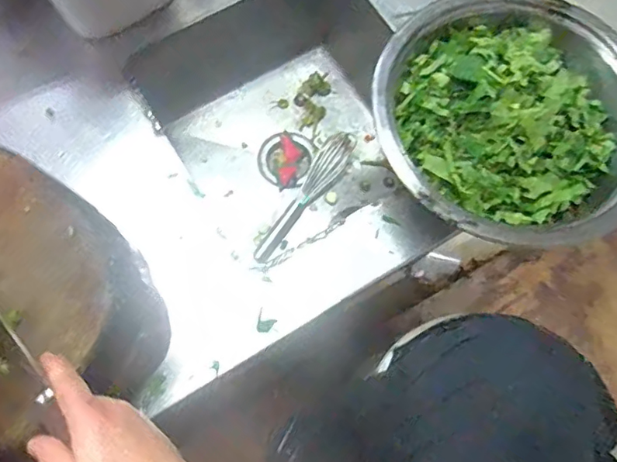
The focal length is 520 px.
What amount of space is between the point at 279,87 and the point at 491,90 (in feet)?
1.691

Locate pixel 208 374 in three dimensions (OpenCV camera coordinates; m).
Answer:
(-0.133, 0.190, 0.681)

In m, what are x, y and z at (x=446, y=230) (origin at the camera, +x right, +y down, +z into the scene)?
(0.192, -0.001, 0.751)

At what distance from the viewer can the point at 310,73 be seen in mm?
1085

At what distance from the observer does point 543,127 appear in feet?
2.248

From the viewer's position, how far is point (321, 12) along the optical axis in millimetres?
1025

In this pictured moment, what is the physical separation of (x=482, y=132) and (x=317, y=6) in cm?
48.7

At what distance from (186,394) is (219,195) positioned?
0.425 metres

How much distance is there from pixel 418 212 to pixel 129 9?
1.837 feet

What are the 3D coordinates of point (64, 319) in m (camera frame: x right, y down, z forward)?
(-0.236, 0.086, 0.486)

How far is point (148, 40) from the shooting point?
0.845 metres

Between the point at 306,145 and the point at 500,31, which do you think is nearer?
the point at 500,31

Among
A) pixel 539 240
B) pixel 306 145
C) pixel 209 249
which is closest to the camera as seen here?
pixel 539 240

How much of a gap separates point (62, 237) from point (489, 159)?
0.522 metres

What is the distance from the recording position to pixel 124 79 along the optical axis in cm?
85.0

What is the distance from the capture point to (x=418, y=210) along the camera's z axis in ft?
2.527

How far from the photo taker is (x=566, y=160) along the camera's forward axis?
72.0cm

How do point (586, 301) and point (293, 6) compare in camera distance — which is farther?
point (586, 301)

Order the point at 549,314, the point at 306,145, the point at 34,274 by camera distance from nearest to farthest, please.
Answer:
the point at 34,274
the point at 306,145
the point at 549,314

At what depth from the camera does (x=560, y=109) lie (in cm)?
71.9

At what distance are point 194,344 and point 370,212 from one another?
31.1 centimetres

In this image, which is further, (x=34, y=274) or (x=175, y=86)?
(x=175, y=86)

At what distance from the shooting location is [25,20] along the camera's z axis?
0.781 metres
